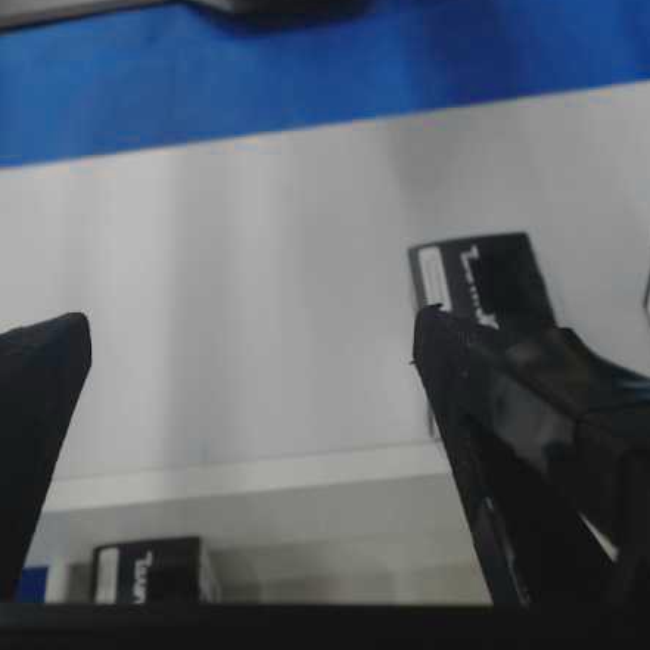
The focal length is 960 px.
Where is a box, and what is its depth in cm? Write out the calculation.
Location: (154, 569)
Endpoints: (93, 572), (210, 569)
Span in the image = √((210 - 93)² + (572 - 569)²) = 117 px
Physical span ≈ 4.8 cm
Depth = focal length · physical span / span in the image = 960 · 4.8 / 117 = 39.4 cm
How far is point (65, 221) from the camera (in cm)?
50.8
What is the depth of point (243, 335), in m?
0.43
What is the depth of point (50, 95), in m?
0.74
